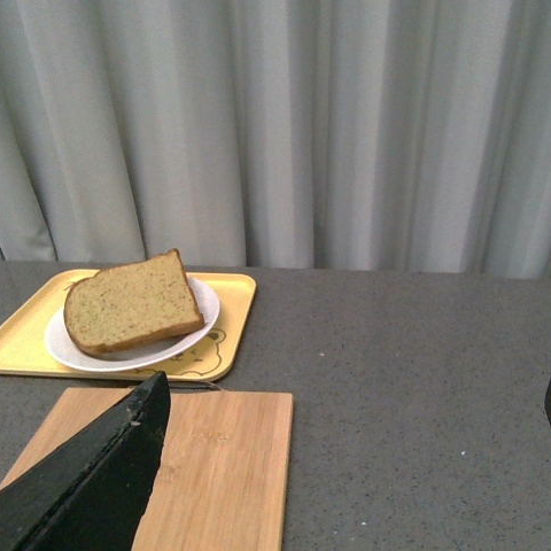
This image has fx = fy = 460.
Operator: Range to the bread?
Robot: approx. 531 mm
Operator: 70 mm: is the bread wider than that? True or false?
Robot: true
